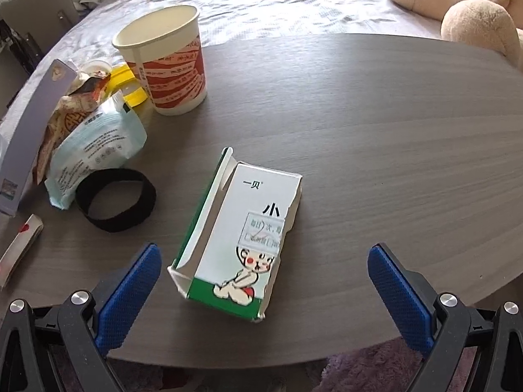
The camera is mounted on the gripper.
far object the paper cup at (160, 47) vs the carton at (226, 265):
the paper cup
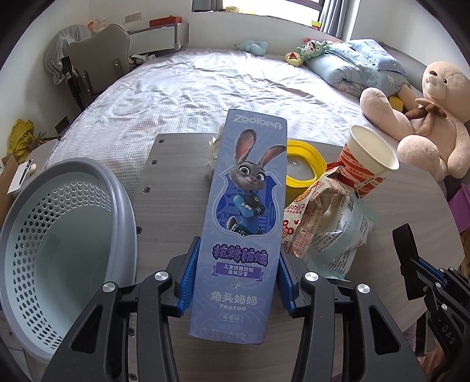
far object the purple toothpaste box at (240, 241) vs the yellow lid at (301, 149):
the yellow lid
